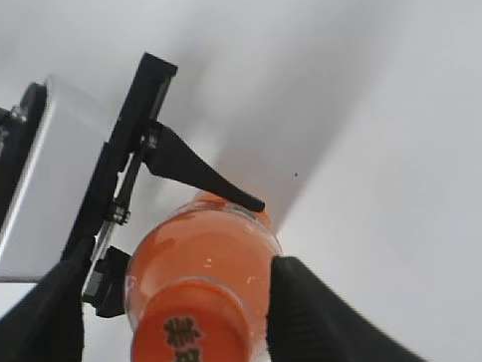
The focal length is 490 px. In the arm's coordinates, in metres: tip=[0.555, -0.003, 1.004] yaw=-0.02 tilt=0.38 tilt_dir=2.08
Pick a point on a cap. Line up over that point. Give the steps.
Cap: at (188, 359)
Going straight down, the gripper lands at: (179, 291)
Gap right in the picture ≈ 0.003 m
Gap up in the picture ≈ -0.015 m
Picture right, in the arm's axes = (cos(yaw), sin(yaw)) = (cos(-0.02), sin(-0.02)) = (1.000, -0.020)
Picture up, in the arm's axes = (-sin(yaw), cos(yaw)) = (0.020, 1.000)
Move = gap right × picture right + gap up × picture up = 0.003 × (1.000, -0.020) + (-0.015) × (0.020, 1.000) = (0.003, -0.015) m
New position = tip + move = (0.555, -0.003) + (0.003, -0.015) = (0.558, -0.018) m
Distance to move = √(0.003² + (-0.015)²) = 0.015 m
Lined up to begin with (within 0.02 m)? 0.015 < 0.02, so yes
